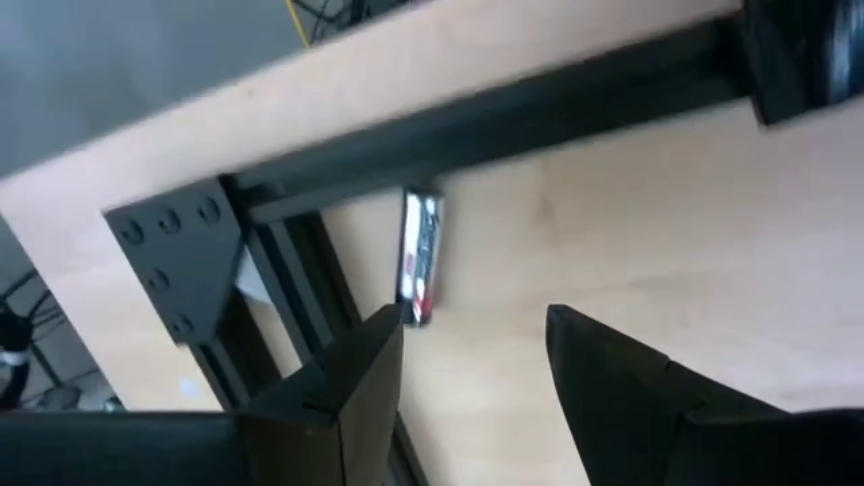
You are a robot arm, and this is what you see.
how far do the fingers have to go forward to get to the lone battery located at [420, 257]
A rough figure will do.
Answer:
0.04 meters
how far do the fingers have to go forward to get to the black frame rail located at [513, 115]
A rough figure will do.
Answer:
0.02 meters
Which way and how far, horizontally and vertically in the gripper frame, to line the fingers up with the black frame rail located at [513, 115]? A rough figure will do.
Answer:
right 0.01 meters, up 0.05 meters
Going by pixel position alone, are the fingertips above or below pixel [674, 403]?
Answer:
above
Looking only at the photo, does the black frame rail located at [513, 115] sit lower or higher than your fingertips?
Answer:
higher
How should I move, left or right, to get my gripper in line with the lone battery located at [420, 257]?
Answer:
left
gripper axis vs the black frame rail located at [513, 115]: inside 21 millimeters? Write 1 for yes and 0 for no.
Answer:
0
